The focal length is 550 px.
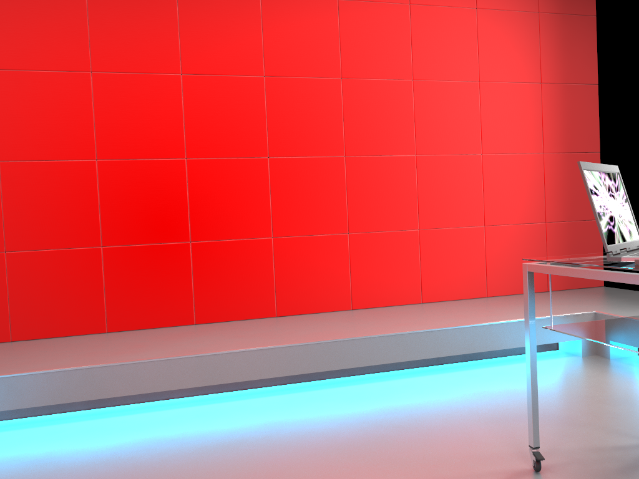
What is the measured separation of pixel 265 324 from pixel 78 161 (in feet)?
4.64

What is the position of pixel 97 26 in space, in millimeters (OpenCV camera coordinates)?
(-1269, -1216, 3157)

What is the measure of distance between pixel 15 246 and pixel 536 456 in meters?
2.79

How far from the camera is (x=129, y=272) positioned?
3231mm

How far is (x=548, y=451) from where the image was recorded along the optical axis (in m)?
1.94

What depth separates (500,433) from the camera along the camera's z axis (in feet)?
6.94

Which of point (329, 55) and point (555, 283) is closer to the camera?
point (329, 55)

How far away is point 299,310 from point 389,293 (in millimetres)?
621

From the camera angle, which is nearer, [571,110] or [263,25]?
[263,25]

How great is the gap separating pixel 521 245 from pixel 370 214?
117 cm

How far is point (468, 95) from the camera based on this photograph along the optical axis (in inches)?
150

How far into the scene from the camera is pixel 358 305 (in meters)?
3.62

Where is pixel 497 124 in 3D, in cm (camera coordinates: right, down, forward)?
(124, -80, 387)

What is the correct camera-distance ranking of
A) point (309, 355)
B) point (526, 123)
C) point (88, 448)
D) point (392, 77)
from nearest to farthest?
1. point (88, 448)
2. point (309, 355)
3. point (392, 77)
4. point (526, 123)

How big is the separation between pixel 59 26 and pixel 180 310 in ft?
5.74

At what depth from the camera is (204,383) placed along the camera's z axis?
8.44 feet

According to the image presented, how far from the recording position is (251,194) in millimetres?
3414

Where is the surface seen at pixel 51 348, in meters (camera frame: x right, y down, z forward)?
(-1.38, 0.56, 2.86)

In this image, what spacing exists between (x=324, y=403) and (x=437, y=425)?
0.56 m

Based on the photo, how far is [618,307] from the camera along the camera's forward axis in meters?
3.27

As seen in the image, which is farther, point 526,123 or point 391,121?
point 526,123

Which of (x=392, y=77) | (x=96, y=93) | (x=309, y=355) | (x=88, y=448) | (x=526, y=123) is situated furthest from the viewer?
(x=526, y=123)

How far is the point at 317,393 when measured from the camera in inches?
106
